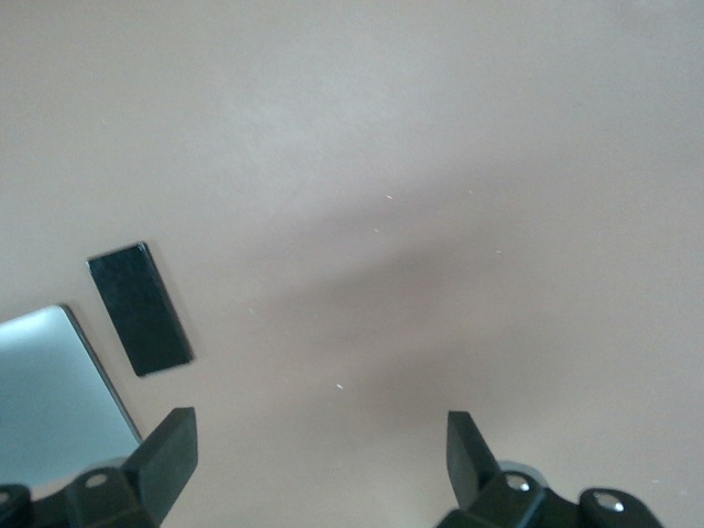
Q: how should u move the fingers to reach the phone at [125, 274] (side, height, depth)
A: Left by 256 mm; up by 10 mm; forward by 342 mm.
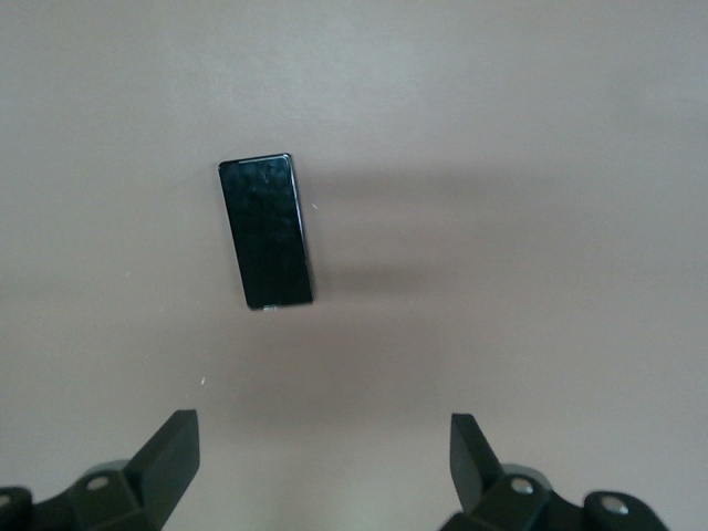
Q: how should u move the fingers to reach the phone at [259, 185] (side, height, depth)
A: Left by 83 mm; up by 110 mm; forward by 276 mm.
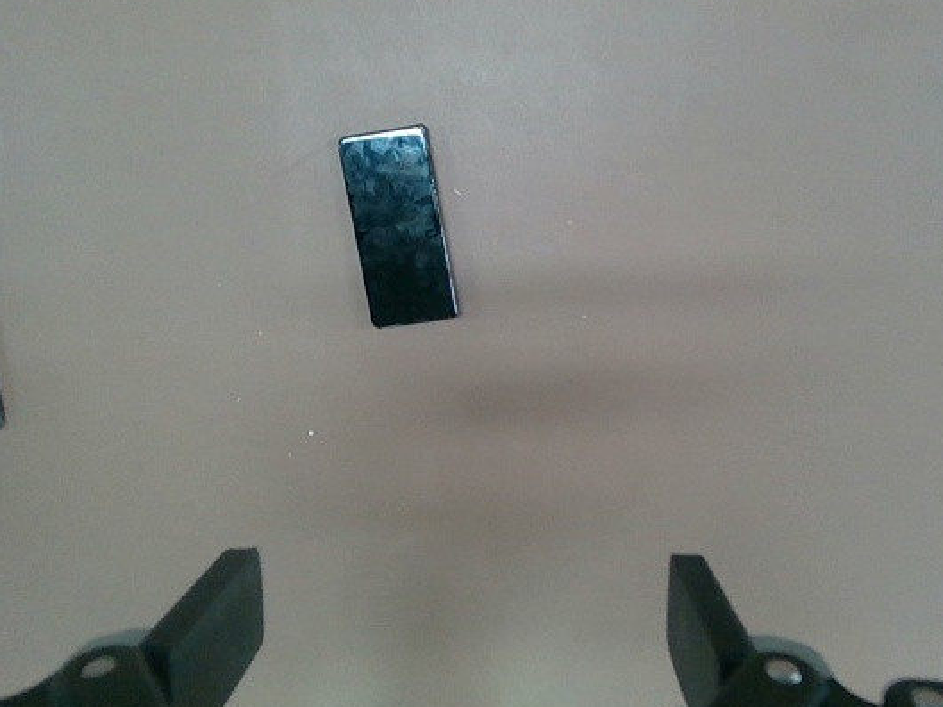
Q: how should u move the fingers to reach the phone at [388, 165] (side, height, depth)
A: Left by 88 mm; up by 137 mm; forward by 409 mm.
